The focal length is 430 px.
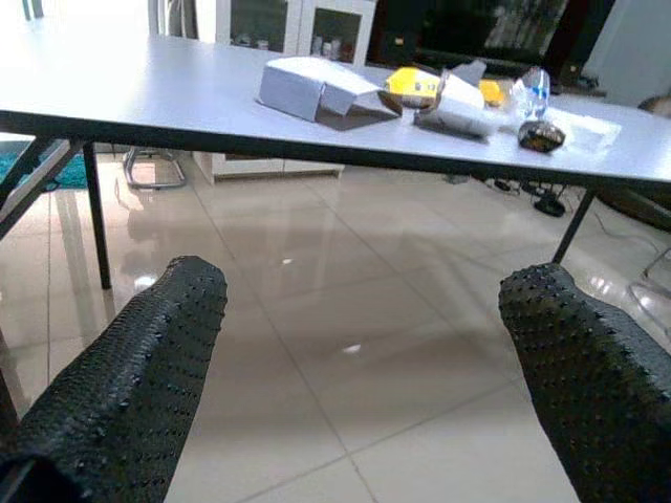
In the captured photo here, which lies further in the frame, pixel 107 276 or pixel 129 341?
pixel 107 276

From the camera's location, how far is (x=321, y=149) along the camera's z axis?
0.471 metres

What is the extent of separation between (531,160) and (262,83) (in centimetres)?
35.9

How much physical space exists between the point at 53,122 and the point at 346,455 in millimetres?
788

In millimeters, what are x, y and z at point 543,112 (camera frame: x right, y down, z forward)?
(330, -211, 671)

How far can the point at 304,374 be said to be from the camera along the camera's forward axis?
3.385ft

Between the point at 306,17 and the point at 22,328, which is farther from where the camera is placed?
the point at 306,17

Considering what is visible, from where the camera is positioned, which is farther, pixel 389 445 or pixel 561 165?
pixel 389 445

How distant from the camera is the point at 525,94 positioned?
0.645 meters

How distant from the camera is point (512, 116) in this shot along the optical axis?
2.123 ft

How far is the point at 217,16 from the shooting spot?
1439 millimetres

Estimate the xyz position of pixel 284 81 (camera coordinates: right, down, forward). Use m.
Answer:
(-0.062, -0.199, 0.514)

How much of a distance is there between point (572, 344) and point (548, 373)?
0.47 inches

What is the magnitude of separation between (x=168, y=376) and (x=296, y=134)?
432mm

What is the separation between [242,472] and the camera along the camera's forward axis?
0.825 metres

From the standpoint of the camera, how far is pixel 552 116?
684 mm

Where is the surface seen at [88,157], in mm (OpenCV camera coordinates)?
(-570, -203, 978)

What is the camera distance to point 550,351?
0.084 meters

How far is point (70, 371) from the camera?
65 mm

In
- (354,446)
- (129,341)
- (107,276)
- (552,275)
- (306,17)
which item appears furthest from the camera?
(306,17)

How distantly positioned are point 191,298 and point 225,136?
0.395 meters

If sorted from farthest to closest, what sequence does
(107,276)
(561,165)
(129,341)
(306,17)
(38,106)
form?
(306,17)
(107,276)
(561,165)
(38,106)
(129,341)
